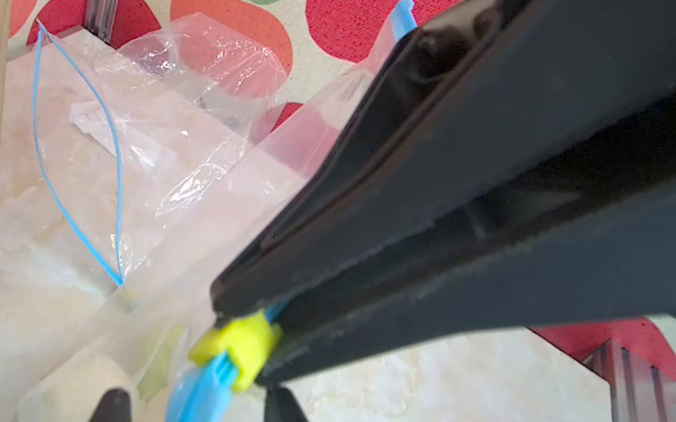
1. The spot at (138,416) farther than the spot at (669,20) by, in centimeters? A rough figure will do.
30 cm
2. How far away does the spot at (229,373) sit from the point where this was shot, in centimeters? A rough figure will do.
9 cm
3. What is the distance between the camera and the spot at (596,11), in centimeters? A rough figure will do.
7 cm
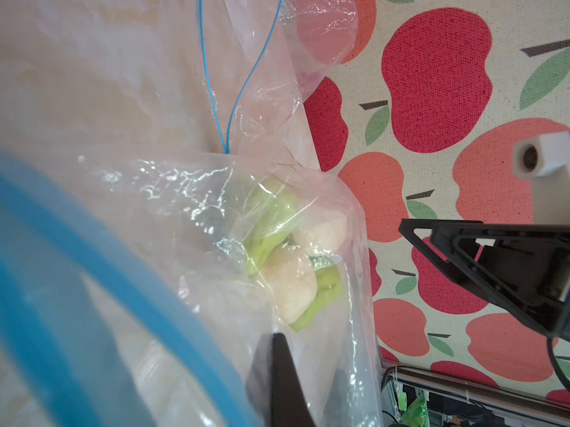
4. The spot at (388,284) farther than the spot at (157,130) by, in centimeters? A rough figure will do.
40 cm
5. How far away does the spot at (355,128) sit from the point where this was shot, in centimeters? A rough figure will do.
45 cm
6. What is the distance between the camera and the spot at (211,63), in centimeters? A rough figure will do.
23 cm
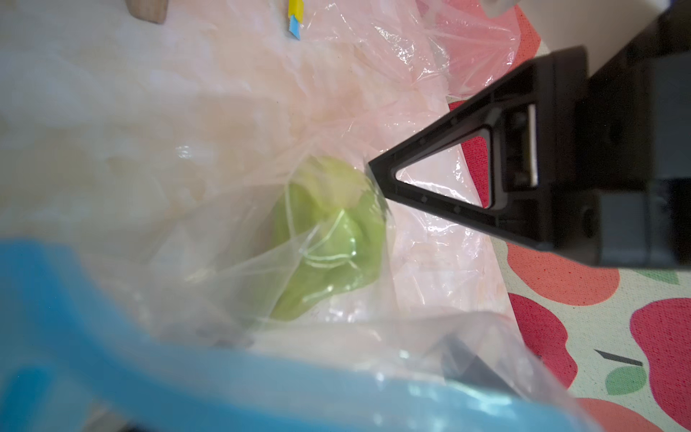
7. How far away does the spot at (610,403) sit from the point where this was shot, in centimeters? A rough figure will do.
38 cm
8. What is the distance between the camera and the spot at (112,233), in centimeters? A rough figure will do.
10 cm
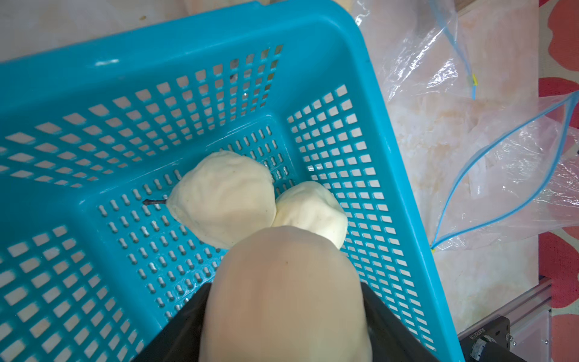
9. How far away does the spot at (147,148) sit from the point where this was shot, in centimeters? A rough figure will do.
16 cm
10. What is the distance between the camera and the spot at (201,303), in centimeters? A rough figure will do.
8 cm
